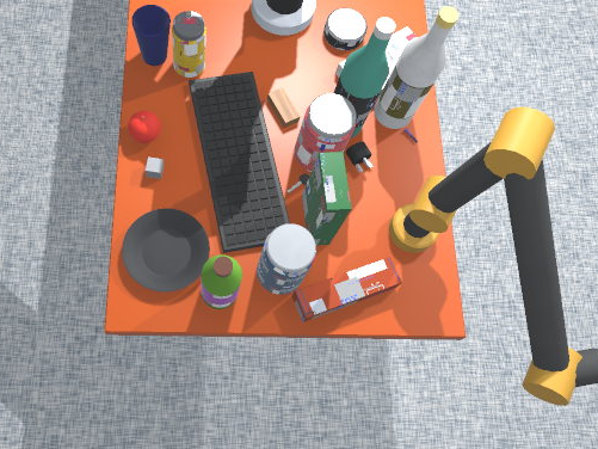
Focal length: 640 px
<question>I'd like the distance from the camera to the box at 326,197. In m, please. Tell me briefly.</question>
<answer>Maybe 1.01 metres.</answer>
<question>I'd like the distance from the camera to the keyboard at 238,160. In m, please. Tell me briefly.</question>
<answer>Maybe 1.19 metres.</answer>
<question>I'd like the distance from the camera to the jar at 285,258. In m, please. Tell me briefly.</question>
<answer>Maybe 1.00 metres.</answer>
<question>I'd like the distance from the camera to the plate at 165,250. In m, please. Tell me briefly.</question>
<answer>Maybe 1.13 metres.</answer>
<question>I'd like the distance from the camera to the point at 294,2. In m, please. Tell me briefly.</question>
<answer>Maybe 1.27 metres.</answer>
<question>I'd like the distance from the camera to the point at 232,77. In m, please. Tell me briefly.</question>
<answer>Maybe 1.26 metres.</answer>
